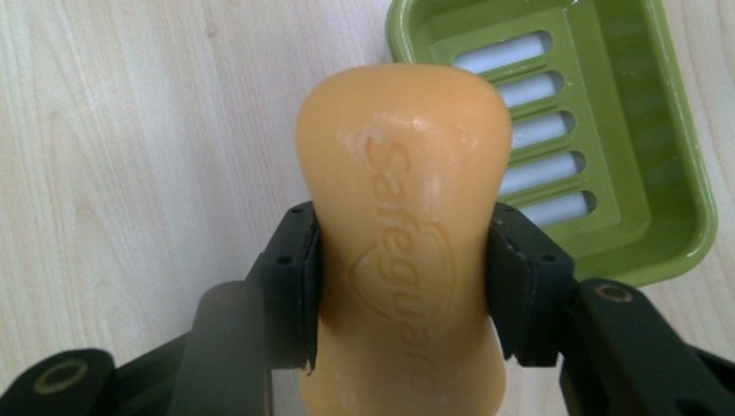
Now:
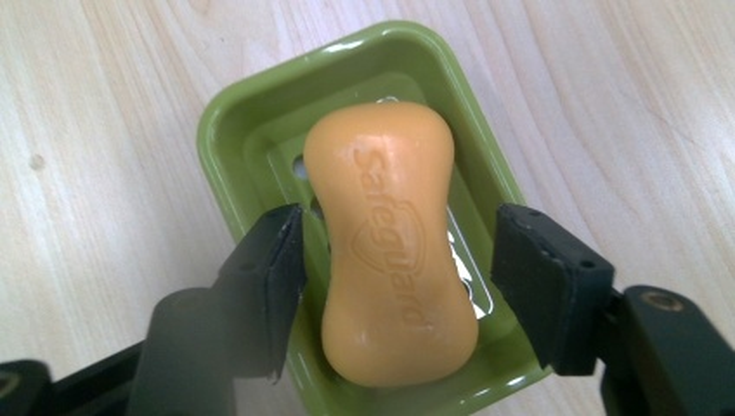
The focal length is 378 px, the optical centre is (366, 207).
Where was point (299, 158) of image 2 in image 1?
[459, 55]
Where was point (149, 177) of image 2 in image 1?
[311, 58]
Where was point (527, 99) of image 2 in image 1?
[685, 28]
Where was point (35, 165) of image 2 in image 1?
[209, 33]
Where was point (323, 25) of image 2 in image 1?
out of view
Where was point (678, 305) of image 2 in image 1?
on the gripper
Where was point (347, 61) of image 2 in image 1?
out of view
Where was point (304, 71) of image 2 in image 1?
out of view
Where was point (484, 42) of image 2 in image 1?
out of view
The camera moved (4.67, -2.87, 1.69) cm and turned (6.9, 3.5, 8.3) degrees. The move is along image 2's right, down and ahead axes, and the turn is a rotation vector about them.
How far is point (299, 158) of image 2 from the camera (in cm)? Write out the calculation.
Same point in image 1: (459, 55)
Lens distortion: small
Without the rotation = (459, 55) rotated by (-6.9, -3.5, -8.3) degrees = (413, 97)
Disparity in x = 413 - 299 = 114 px
Pixels from centre = 413 - 366 = 47 px
Depth = (focal length × move right - pixels from centre × move ahead) / disparity = (378 × 4.67 - 47 × 1.69) / 114 = (1765.26 - 79.43) / 114 = 1685.83 / 114 = 14.8 cm
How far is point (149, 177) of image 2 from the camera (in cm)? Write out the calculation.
Same point in image 1: (311, 58)
Lens distortion: small
Without the rotation = (311, 58) rotated by (-6.9, -3.5, -8.3) degrees = (272, 118)
Disparity in x = 272 - 149 = 123 px
Pixels from centre = 272 - 366 = -94 px
Depth = (focal length × move right - pixels from centre × move ahead) / disparity = (378 × 4.67 - (-94) × 1.69) / 123 = (1765.26 - (-158.86)) / 123 = 1924.12 / 123 = 15.6 cm
